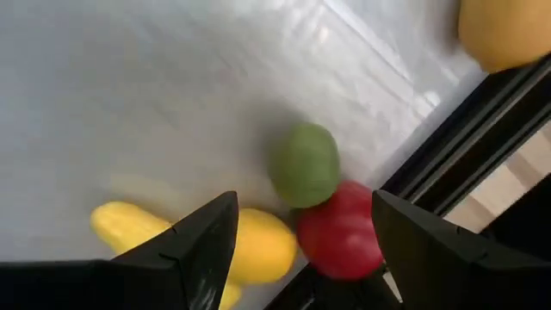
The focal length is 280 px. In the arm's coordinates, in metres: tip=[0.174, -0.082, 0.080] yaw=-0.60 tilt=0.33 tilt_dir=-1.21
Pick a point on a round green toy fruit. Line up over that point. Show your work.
Round green toy fruit: pixel (306, 164)
Going straight down, the gripper lands at: (259, 117)
Error right in the image ≈ 0.021 m
Error up in the image ≈ -0.017 m
Image right, in the arm's axes = (cos(yaw), sin(yaw)) = (cos(-0.60), sin(-0.60)) = (0.825, -0.565)
Image up, in the arm's axes = (-sin(yaw), cos(yaw)) = (0.565, 0.825)
Move = error right × image right + error up × image up = 0.021 × (0.825, -0.565) + (-0.017) × (0.565, 0.825) = (0.008, -0.026) m
Goal = tip + move = (0.174, -0.082) + (0.008, -0.026) = (0.182, -0.108) m
Length of the move = √(0.008² + (-0.026)²) = 0.027 m
Lined up before moving (within 0.02 m)? 0.027 ≥ 0.02, so no
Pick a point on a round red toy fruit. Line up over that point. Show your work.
Round red toy fruit: pixel (341, 230)
Going straight down, the gripper lands at: (259, 117)
Error right in the image ≈ 0.040 m
Error up in the image ≈ -0.059 m
Image right, in the arm's axes = (cos(yaw), sin(yaw)) = (cos(-0.60), sin(-0.60)) = (0.825, -0.565)
Image up, in the arm's axes = (-sin(yaw), cos(yaw)) = (0.565, 0.825)
Move = error right × image right + error up × image up = 0.040 × (0.825, -0.565) + (-0.059) × (0.565, 0.825) = (0.000, -0.071) m
Goal = tip + move = (0.174, -0.082) + (0.000, -0.071) = (0.174, -0.153) m
Length of the move = √(0.000² + (-0.071)²) = 0.071 m
Lined up before moving (within 0.02 m)? 0.071 ≥ 0.02, so no
